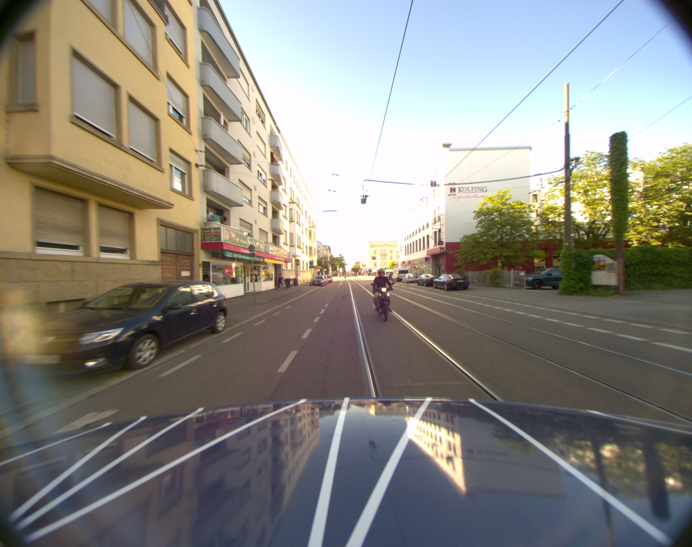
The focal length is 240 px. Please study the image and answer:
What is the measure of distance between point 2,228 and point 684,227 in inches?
1707

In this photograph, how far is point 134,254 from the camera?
846 centimetres

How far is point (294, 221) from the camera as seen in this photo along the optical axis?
3144 centimetres

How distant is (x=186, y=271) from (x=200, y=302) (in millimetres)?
6626

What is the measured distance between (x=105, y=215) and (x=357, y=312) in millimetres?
9146

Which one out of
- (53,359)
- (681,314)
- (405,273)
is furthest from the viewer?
(405,273)

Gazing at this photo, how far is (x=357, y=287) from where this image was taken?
1080 inches

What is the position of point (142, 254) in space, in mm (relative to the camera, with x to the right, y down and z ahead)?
(-7418, -776, 8818)

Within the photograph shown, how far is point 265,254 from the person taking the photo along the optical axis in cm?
1850

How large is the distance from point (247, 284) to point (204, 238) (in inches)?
293

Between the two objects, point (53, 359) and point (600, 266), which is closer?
point (53, 359)

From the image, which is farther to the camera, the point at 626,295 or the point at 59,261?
the point at 626,295

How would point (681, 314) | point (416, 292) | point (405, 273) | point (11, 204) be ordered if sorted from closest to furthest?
point (11, 204) → point (681, 314) → point (416, 292) → point (405, 273)

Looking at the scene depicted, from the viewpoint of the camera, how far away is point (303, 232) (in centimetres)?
3994

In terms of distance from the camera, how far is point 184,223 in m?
11.1

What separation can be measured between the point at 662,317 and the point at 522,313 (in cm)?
374

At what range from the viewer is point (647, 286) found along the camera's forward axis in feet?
43.4

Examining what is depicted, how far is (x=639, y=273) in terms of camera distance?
42.5 feet

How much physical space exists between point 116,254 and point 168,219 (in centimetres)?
237

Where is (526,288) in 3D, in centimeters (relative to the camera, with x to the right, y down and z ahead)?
(1274, 86, 1733)

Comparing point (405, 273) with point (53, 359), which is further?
point (405, 273)

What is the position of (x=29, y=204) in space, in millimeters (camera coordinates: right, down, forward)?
(-7519, -1683, 5750)

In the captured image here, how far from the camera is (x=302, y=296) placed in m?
19.0
